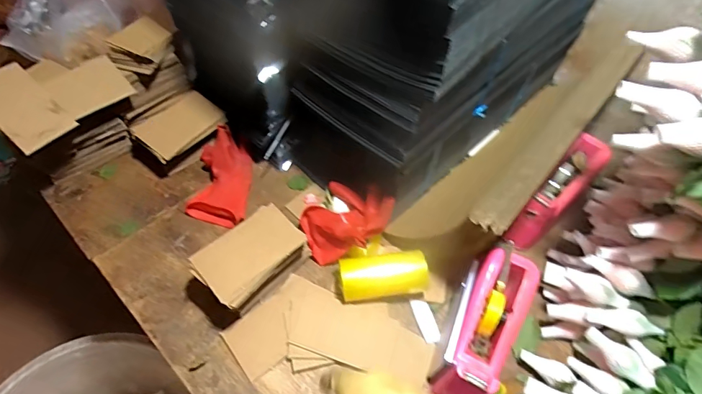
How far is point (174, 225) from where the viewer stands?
67.5 centimetres

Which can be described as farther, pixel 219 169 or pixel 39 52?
pixel 39 52

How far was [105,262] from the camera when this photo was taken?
0.630m

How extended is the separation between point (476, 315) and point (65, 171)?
0.688 m

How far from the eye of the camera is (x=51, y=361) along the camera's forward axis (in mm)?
950

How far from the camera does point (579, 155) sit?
0.690 meters

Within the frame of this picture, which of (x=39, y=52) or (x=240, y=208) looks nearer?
(x=240, y=208)

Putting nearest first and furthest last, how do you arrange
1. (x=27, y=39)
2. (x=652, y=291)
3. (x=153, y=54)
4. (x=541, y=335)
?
(x=652, y=291)
(x=541, y=335)
(x=153, y=54)
(x=27, y=39)

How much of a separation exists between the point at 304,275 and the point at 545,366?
344 millimetres

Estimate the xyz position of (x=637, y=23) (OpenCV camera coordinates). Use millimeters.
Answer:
(502, -305, 759)

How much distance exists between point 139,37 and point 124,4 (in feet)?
0.920

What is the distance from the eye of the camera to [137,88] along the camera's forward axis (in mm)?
696

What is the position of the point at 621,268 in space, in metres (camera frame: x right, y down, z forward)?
(0.333, 0.088, 0.542)

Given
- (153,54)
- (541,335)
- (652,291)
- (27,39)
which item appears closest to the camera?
(652,291)

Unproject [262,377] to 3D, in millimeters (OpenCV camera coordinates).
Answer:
(-115, 234, 549)

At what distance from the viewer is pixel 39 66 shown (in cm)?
64.4

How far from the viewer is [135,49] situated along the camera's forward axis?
664mm

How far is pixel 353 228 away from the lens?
0.615 metres

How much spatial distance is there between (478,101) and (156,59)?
1.701ft

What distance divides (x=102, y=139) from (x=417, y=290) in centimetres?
57.6

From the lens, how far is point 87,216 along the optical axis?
2.241ft

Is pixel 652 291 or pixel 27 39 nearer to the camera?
pixel 652 291

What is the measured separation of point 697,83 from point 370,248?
0.427m
